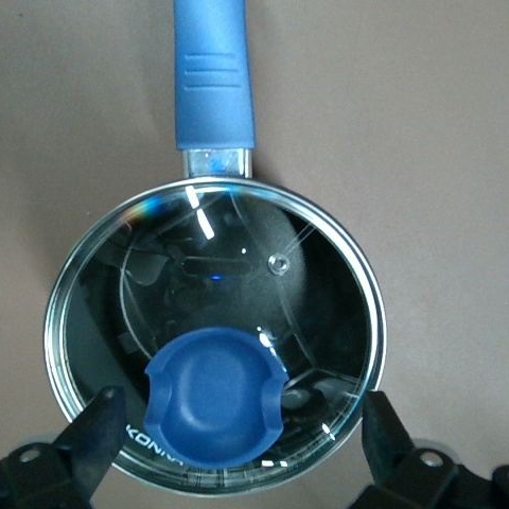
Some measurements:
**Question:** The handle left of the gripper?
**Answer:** yes

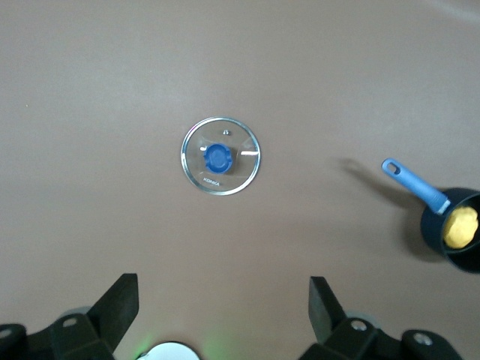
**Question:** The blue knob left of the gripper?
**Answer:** yes

